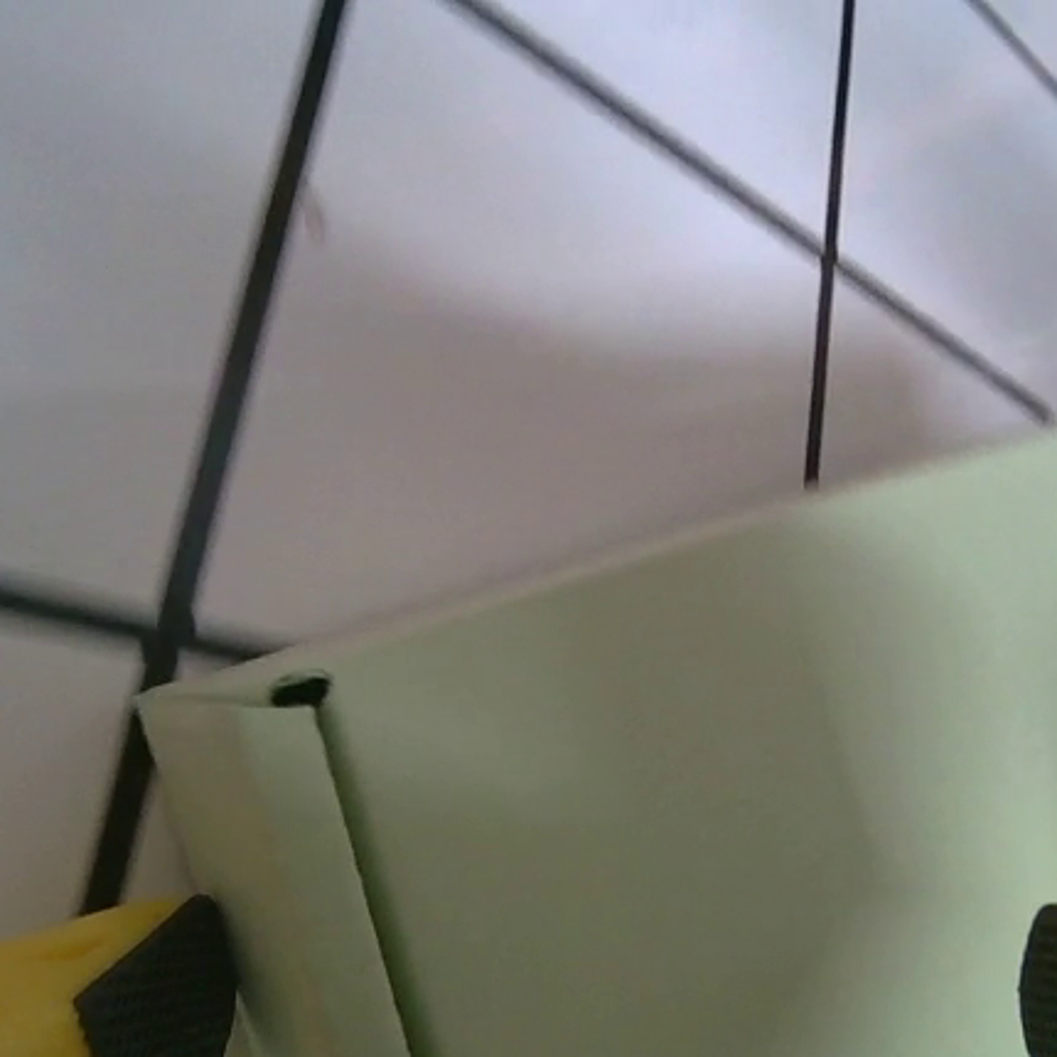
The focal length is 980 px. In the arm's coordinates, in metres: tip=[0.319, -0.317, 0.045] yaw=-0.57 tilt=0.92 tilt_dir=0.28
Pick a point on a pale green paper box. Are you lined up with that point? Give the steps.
Pale green paper box: pixel (650, 864)
Going straight down, the gripper lands at: (629, 947)
Gap right in the picture: about -0.001 m
Gap up in the picture: about 0.009 m
Picture right, in the arm's axes = (cos(yaw), sin(yaw)) = (cos(-0.57), sin(-0.57)) = (0.842, -0.540)
Picture up, in the arm's axes = (-sin(yaw), cos(yaw)) = (0.540, 0.842)
Move = gap right * picture right + gap up * picture up = -0.001 * (0.842, -0.540) + 0.009 * (0.540, 0.842) = (0.004, 0.008) m
New position = tip + move = (0.319, -0.317) + (0.004, 0.008) = (0.323, -0.309) m
Length of the move = sqrt(0.004^2 + 0.008^2) = 0.009 m
Lined up (within 0.02 m)? 0.009 < 0.02, so yes
